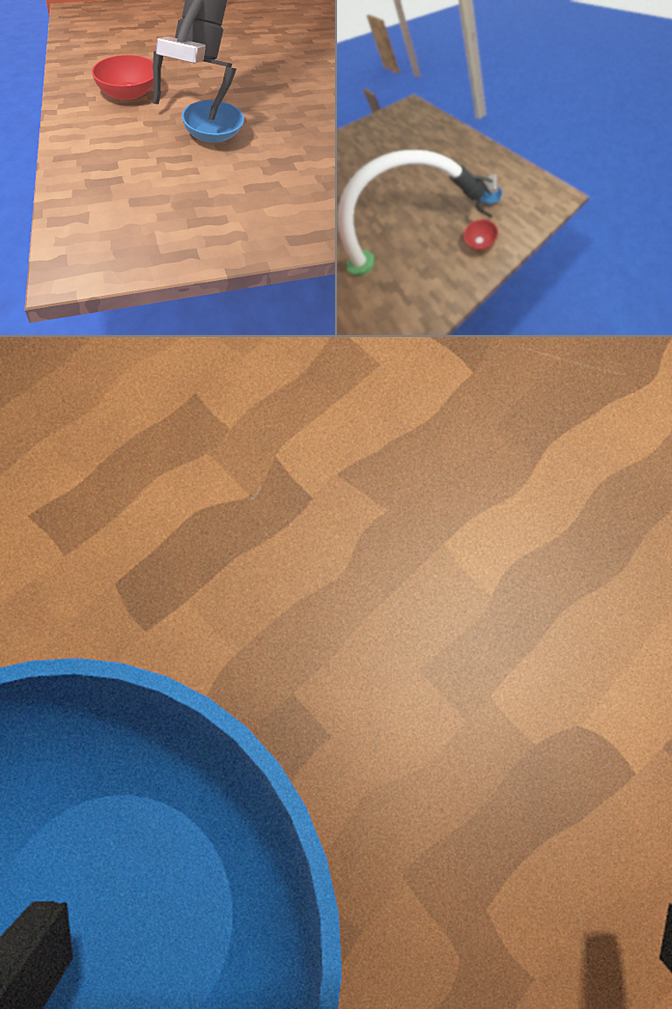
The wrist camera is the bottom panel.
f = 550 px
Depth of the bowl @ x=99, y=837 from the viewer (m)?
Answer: The bowl @ x=99, y=837 sits about 0.12 meters away.
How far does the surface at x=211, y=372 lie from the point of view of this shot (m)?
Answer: It's roughly 0.15 meters from the lens.
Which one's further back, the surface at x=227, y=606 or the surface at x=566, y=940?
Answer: The surface at x=227, y=606 is further.
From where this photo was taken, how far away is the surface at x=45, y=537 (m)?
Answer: Its depth is about 0.14 meters.
